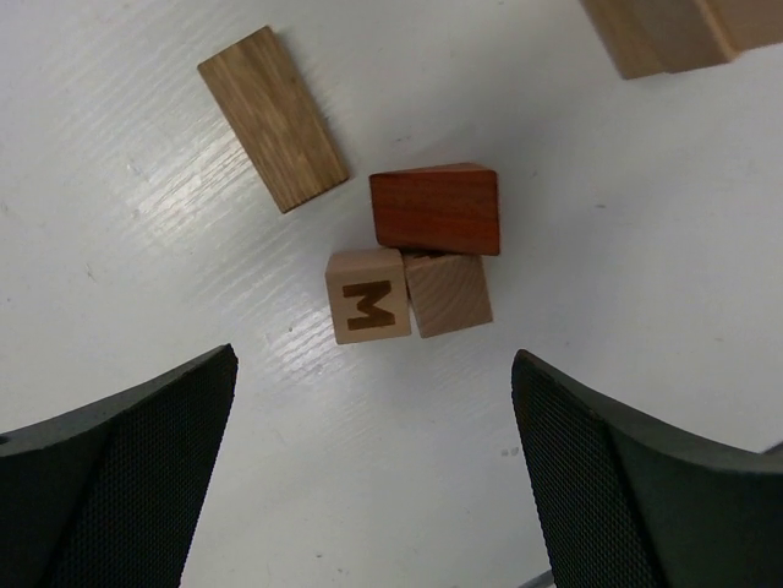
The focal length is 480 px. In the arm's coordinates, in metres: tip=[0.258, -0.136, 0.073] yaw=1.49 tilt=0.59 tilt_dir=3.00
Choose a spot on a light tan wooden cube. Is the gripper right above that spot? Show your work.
Light tan wooden cube: pixel (365, 281)
Spot straight below the gripper: (371, 317)
Gap right in the picture ≈ -0.002 m
Gap up in the picture ≈ 0.014 m
Picture right, in the arm's axes = (cos(yaw), sin(yaw)) = (cos(1.49), sin(1.49)) = (0.081, 0.997)
Picture up, in the arm's axes = (-sin(yaw), cos(yaw)) = (-0.997, 0.081)
Move = gap right × picture right + gap up × picture up = -0.002 × (0.081, 0.997) + 0.014 × (-0.997, 0.081) = (-0.014, -0.001) m
New position = tip + move = (0.258, -0.136) + (-0.014, -0.001) = (0.244, -0.137) m
Length of the move = √((-0.014)² + (-0.001)²) = 0.014 m
Lined up (within 0.02 m)? 0.014 < 0.02, so yes
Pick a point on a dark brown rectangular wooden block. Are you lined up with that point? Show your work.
Dark brown rectangular wooden block: pixel (253, 80)
Spot straight below the gripper: (371, 317)
Gap right in the picture ≈ -0.042 m
Gap up in the picture ≈ 0.084 m
Picture right, in the arm's axes = (cos(yaw), sin(yaw)) = (cos(1.49), sin(1.49)) = (0.081, 0.997)
Picture up, in the arm's axes = (-sin(yaw), cos(yaw)) = (-0.997, 0.081)
Move = gap right × picture right + gap up × picture up = -0.042 × (0.081, 0.997) + 0.084 × (-0.997, 0.081) = (-0.087, -0.035) m
New position = tip + move = (0.258, -0.136) + (-0.087, -0.035) = (0.171, -0.171) m
Length of the move = √((-0.087)² + (-0.035)²) = 0.094 m
Lined up (within 0.02 m)? 0.094 ≥ 0.02, so no
